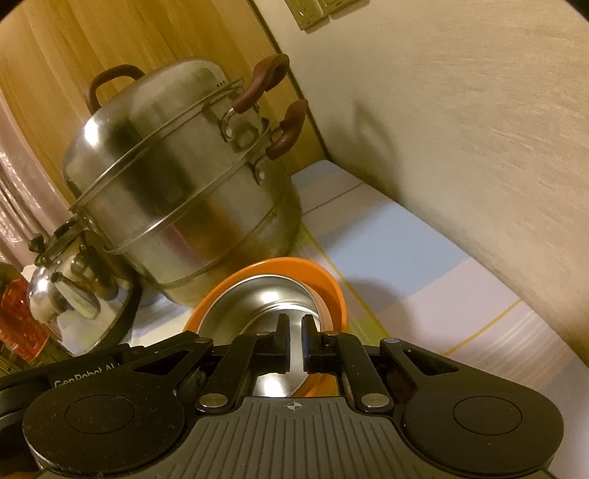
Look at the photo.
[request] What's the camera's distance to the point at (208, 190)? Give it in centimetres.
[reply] 25.4 cm
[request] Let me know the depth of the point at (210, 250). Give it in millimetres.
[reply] 288 mm
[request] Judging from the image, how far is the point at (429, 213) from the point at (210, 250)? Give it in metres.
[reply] 0.259 m
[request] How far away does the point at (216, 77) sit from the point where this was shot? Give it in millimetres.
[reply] 243 mm
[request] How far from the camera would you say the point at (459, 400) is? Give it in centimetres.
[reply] 5.1 cm
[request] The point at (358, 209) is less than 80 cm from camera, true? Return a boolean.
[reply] true
